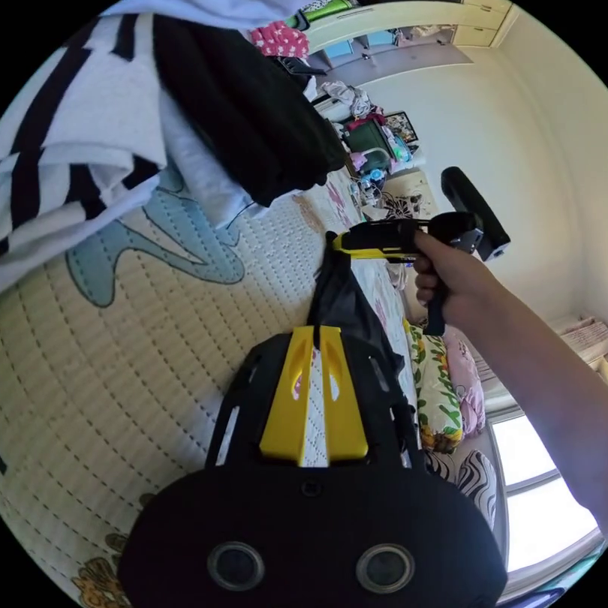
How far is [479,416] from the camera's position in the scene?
1.015m

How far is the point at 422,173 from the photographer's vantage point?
56.47 inches

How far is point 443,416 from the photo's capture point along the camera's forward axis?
2.989 ft

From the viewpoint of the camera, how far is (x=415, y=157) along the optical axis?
1.352 m

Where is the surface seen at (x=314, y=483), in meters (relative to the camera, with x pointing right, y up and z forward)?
(0.002, -0.047, 0.043)

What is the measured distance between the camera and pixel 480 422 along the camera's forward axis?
1.027 meters

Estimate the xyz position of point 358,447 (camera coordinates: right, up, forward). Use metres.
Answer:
(0.017, -0.046, 0.056)

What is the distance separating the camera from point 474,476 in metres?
0.616

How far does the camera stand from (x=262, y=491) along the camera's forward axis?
0.134ft

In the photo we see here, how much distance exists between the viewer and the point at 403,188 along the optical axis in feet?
4.929

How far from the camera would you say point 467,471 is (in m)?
0.677

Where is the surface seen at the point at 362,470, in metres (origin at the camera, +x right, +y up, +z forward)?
(0.016, -0.045, 0.045)
